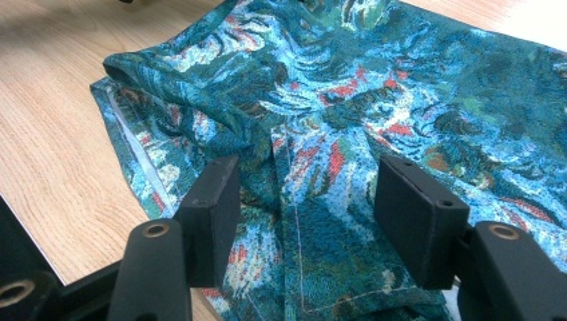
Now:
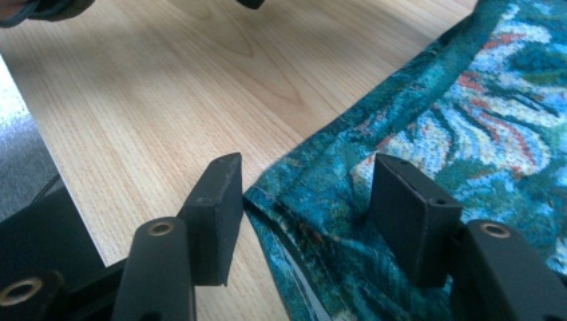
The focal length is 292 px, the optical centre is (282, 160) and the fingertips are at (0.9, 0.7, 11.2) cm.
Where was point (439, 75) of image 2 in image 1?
[214, 16]
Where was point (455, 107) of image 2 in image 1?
[225, 32]
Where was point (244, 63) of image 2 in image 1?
[89, 35]
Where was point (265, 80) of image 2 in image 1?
[102, 42]
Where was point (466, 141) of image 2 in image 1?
[227, 46]
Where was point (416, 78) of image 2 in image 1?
[202, 17]
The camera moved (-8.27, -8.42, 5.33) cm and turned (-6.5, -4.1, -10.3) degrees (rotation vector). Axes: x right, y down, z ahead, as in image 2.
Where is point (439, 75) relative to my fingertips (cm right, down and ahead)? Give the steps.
Same point in image 1: (214, 16)
Lens distortion: small
Without the rotation = (214, 16) rotated by (6.5, 4.1, 10.3) degrees = (263, -35)
Parallax in x = 263 - 439 = -176 px
Pixels from centre = 263 - 282 = -19 px
Depth = (focal length * move right - pixels from centre * move ahead) / parallax = (292 * (-8.27) - (-19) * 5.33) / (-176) = (-2414.84 - (-101.27)) / (-176) = -2313.57 / (-176) = 13.1 cm
Right of the camera = (x - centre x) * depth / focal length = (439 - 282) * 13.1 / 292 = 7.0 cm
Down from the camera = (y - centre y) * depth / focal length = (75 - 160) * 13.1 / 292 = -3.8 cm
Offset = (right, down, depth) - fingertips = (7.0, -3.8, 13.1) - (0.9, 0.7, 11.2) = (6.1, -4.5, 1.9) cm
Between the fingers? no
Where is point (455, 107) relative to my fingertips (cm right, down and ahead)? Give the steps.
Same point in image 1: (225, 32)
Lens distortion: small
Without the rotation = (225, 32) rotated by (6.5, 4.1, 10.3) degrees = (272, -15)
Parallax in x = 272 - 455 = -183 px
Pixels from centre = 272 - 282 = -10 px
Depth = (focal length * move right - pixels from centre * move ahead) / parallax = (292 * (-8.27) - (-10) * 5.33) / (-183) = (-2414.84 - (-53.3)) / (-183) = -2361.54 / (-183) = 12.9 cm
Right of the camera = (x - centre x) * depth / focal length = (455 - 282) * 12.9 / 292 = 7.6 cm
Down from the camera = (y - centre y) * depth / focal length = (107 - 160) * 12.9 / 292 = -2.3 cm
Offset = (right, down, depth) - fingertips = (7.6, -2.3, 12.9) - (0.9, 0.7, 11.2) = (6.7, -3.0, 1.7) cm
Between the fingers? no
